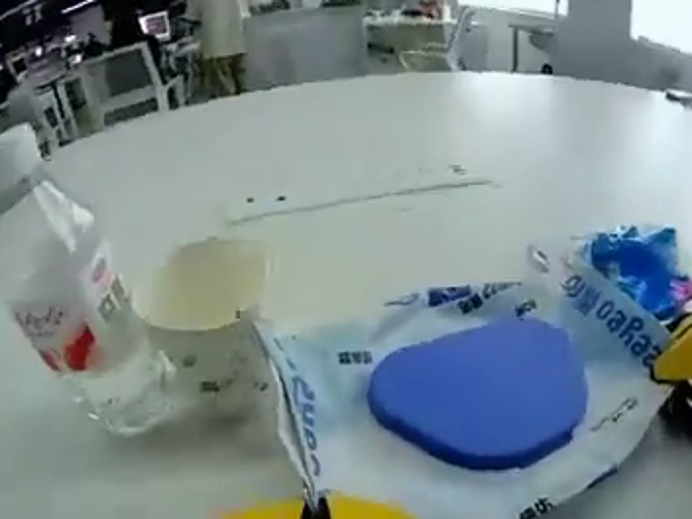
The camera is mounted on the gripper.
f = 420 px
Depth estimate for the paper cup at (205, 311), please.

6.9 inches

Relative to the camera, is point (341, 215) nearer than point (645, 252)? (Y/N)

N

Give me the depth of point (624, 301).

7.5 inches

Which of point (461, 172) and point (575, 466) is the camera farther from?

point (461, 172)

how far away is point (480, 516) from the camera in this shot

5.0 inches

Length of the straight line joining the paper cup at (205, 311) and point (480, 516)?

5.6 inches

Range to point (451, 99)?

28.3 inches

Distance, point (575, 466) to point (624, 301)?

3.9 inches

